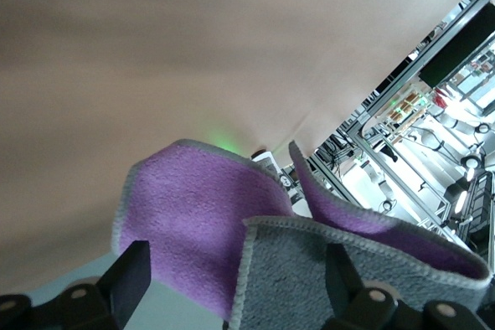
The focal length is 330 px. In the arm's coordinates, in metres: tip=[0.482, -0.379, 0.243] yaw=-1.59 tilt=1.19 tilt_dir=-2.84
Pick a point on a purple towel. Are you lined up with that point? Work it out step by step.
Purple towel: at (190, 195)
Where the gripper would land if lowered straight down: (238, 263)
Gap right in the image ≈ 0.001 m
Gap up in the image ≈ -0.007 m, after correcting for the viewing angle (in raw pixels, the point is above the landing spot)
Image right, in the arm's axes = (cos(yaw), sin(yaw)) = (cos(-1.59), sin(-1.59)) = (-0.019, -1.000)
Image up, in the arm's axes = (-sin(yaw), cos(yaw)) = (1.000, -0.019)
Move = gap right × image right + gap up × image up = 0.001 × (-0.019, -1.000) + (-0.007) × (1.000, -0.019) = (-0.007, -0.001) m
New position = tip + move = (0.482, -0.379) + (-0.007, -0.001) = (0.475, -0.380) m
Distance to move = √((-0.007)² + (-0.001)²) = 0.007 m
Lined up (within 0.02 m)? 0.007 < 0.02, so yes
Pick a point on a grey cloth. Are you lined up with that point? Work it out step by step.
Grey cloth: at (281, 300)
Where the gripper would land if lowered straight down: (238, 263)
Gap right in the image ≈ 0.007 m
Gap up in the image ≈ -0.006 m
Image right, in the arm's axes = (cos(yaw), sin(yaw)) = (cos(-1.59), sin(-1.59)) = (-0.019, -1.000)
Image up, in the arm's axes = (-sin(yaw), cos(yaw)) = (1.000, -0.019)
Move = gap right × image right + gap up × image up = 0.007 × (-0.019, -1.000) + (-0.006) × (1.000, -0.019) = (-0.006, -0.007) m
New position = tip + move = (0.482, -0.379) + (-0.006, -0.007) = (0.476, -0.386) m
Distance to move = √((-0.006)² + (-0.007)²) = 0.009 m
Lined up (within 0.02 m)? 0.009 < 0.02, so yes
